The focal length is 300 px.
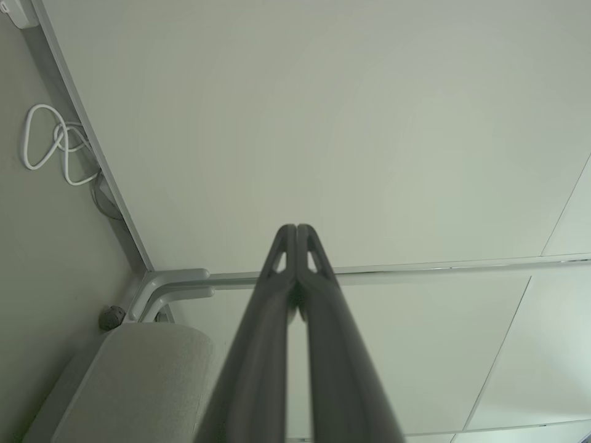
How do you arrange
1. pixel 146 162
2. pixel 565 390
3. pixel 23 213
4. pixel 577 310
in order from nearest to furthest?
pixel 23 213
pixel 146 162
pixel 577 310
pixel 565 390

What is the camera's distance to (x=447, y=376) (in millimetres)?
1189

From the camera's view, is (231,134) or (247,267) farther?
(247,267)

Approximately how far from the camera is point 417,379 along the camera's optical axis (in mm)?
1210

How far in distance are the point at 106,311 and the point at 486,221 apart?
103.9 cm

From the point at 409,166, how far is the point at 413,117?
0.392ft

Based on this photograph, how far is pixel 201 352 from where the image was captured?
0.622 metres

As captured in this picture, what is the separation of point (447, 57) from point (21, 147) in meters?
0.861

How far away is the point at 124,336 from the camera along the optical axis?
63.4cm

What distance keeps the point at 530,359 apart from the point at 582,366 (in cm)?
27.2

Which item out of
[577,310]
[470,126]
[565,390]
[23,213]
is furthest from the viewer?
[565,390]

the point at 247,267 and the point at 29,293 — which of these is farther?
the point at 247,267

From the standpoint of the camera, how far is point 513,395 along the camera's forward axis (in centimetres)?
129.3

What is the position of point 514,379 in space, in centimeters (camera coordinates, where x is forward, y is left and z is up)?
(121.8, -92.0, -66.5)

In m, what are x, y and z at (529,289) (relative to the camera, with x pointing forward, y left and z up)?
(0.925, -0.745, -0.218)

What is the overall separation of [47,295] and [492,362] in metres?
1.437

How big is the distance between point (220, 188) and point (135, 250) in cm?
41.7

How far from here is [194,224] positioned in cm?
82.1

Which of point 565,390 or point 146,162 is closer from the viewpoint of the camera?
point 146,162

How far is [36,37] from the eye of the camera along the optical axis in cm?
60.5

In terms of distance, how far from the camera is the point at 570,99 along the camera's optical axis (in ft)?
1.996

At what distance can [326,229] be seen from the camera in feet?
2.702

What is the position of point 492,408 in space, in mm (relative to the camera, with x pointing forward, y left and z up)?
(1349, -913, -867)
